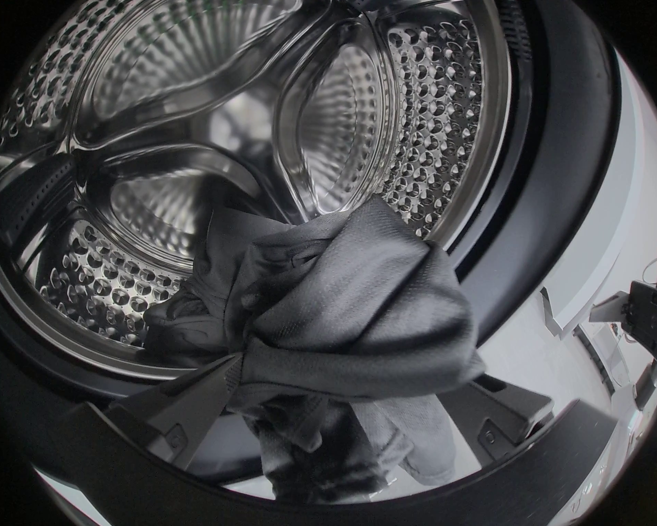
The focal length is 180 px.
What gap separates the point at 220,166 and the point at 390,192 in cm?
26.3

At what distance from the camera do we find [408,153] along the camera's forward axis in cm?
24.8

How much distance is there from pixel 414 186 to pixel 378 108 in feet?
0.529

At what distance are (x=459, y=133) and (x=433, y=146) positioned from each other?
0.043 m

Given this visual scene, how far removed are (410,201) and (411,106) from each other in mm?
153

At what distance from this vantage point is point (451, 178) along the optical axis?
19.9 centimetres

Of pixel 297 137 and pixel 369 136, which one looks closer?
pixel 297 137

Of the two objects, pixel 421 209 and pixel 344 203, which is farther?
pixel 344 203

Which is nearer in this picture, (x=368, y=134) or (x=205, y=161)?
(x=205, y=161)

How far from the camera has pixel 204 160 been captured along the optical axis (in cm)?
17.3

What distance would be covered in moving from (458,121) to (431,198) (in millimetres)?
113

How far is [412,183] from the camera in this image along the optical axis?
9.97 inches

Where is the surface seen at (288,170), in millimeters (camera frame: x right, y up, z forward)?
(-57, 131, 235)

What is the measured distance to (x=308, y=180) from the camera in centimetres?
27.0

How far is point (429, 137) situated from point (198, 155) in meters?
0.311

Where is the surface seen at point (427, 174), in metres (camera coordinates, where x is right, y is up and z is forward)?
(0.147, 0.131, 0.229)

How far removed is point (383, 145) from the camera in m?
0.283

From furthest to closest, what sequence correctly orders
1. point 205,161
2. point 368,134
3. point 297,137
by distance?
point 368,134 → point 297,137 → point 205,161

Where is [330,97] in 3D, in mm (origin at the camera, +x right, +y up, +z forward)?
(3, 242, 204)

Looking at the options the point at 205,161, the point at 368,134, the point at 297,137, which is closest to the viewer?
the point at 205,161

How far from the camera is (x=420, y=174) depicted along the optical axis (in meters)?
0.239

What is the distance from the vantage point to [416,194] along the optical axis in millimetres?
250

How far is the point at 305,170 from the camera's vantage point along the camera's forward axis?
0.257 m
